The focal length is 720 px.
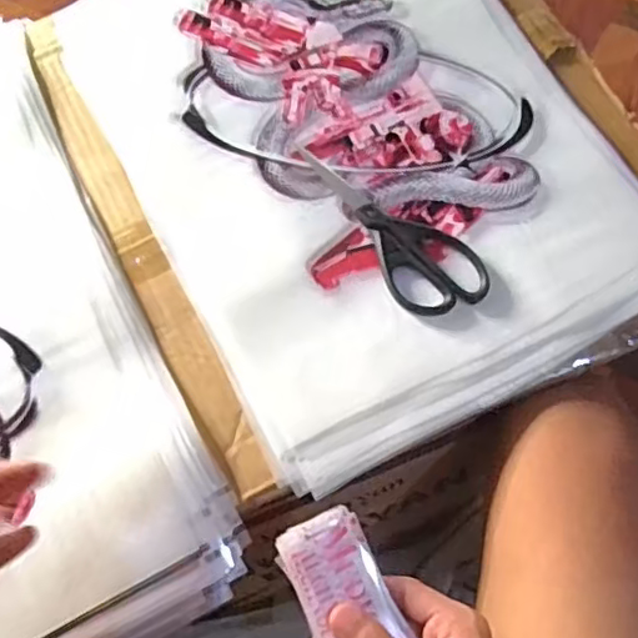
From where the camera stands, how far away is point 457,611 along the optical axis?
40.9 centimetres

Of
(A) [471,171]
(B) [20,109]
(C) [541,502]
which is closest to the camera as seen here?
(C) [541,502]

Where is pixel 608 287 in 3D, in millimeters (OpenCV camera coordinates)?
(212, -23, 509)

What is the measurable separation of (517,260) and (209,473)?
270 mm

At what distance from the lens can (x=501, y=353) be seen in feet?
1.65

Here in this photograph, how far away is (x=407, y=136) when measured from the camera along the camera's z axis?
1.912ft

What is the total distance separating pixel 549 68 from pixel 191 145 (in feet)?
1.00

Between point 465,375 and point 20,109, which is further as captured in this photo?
point 20,109

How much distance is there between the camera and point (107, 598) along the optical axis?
46.7 centimetres

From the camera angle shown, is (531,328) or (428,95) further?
(428,95)

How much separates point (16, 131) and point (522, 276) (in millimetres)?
431

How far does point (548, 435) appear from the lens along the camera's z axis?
0.48 m

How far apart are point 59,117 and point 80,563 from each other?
0.37 metres

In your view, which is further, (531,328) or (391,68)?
(391,68)

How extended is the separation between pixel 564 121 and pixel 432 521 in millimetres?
452

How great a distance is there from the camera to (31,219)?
1.948 feet

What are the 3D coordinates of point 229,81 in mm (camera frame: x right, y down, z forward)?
(-75, -200, 619)

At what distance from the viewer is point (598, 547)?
42.9 centimetres

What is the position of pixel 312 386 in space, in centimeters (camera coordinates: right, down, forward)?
(-0.4, 4.8, 50.7)

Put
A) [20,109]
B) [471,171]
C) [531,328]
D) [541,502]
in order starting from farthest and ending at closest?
1. [20,109]
2. [471,171]
3. [531,328]
4. [541,502]

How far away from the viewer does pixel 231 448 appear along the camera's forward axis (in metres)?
0.51

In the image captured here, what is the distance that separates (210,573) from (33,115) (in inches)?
16.04

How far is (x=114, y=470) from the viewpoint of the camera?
485 mm
